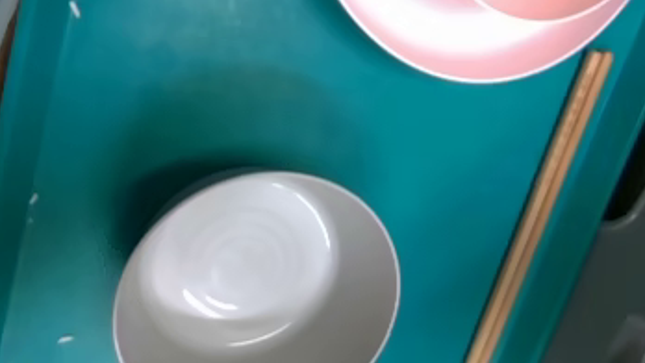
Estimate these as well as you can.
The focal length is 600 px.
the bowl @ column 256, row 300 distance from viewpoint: 293 mm
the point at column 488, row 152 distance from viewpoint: 316 mm
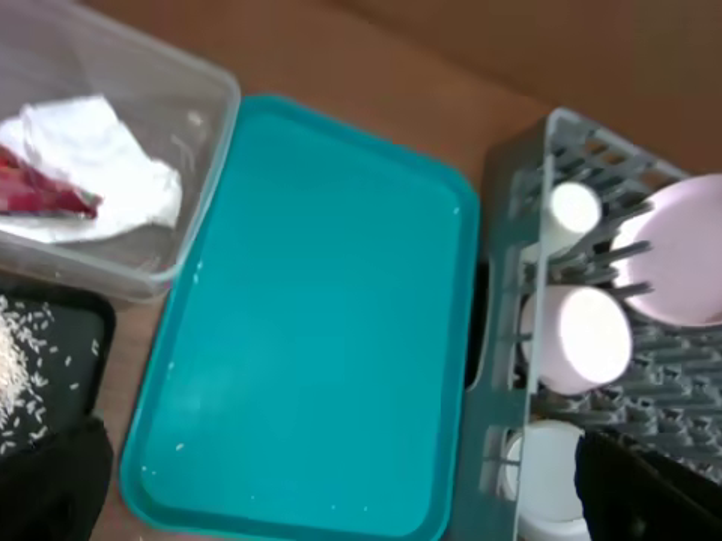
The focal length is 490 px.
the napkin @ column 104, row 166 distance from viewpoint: 405 mm
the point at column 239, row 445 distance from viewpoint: 419 mm
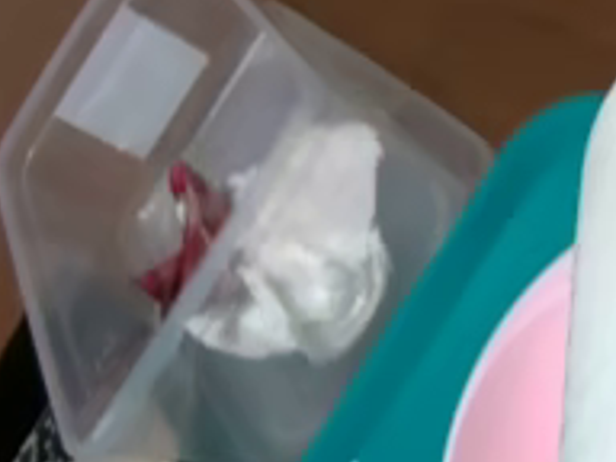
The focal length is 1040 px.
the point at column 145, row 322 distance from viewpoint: 604 mm
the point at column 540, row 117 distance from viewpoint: 425 mm
